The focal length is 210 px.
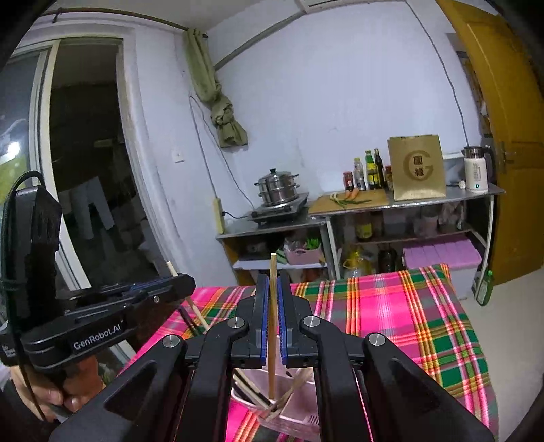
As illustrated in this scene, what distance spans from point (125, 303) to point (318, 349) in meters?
0.111

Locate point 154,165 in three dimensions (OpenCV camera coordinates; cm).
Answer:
(-65.8, -35.6, 101.9)

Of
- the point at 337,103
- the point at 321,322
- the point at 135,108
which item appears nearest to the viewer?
the point at 321,322

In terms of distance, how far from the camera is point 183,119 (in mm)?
1163

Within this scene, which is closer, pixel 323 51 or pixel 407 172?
pixel 407 172

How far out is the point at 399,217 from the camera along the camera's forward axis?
117.9 centimetres

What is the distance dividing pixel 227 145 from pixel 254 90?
491 millimetres

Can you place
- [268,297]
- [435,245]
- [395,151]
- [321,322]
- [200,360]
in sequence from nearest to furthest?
[200,360] < [321,322] < [268,297] < [395,151] < [435,245]

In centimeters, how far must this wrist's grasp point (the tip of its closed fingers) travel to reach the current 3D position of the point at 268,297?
2.2

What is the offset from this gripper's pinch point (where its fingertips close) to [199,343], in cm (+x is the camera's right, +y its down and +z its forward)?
(-2.8, 0.7, -6.2)

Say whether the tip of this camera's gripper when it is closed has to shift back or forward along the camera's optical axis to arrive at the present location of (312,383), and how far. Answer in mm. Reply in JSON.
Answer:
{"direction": "forward", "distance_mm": 51}

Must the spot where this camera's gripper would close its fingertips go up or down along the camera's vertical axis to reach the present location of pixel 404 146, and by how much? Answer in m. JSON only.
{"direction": "up", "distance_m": 0.415}

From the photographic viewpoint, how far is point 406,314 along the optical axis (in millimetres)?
338

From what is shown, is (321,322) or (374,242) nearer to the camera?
(321,322)

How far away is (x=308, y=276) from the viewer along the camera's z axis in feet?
4.702

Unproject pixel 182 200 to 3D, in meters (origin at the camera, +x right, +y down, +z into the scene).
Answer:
(-0.526, -0.166, 1.168)

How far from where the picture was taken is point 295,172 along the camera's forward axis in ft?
4.928

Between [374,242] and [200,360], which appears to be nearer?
[200,360]

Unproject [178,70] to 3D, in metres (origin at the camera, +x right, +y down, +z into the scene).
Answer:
(-0.666, -1.135, 1.076)

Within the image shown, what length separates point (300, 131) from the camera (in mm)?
1369

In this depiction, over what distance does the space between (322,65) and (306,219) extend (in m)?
1.100

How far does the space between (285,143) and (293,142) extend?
61 mm

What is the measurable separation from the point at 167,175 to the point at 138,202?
6.638ft

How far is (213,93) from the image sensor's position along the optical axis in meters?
1.276

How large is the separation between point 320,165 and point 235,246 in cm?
83.7

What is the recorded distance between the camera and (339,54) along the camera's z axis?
1.022m

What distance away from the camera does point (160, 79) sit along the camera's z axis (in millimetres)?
964
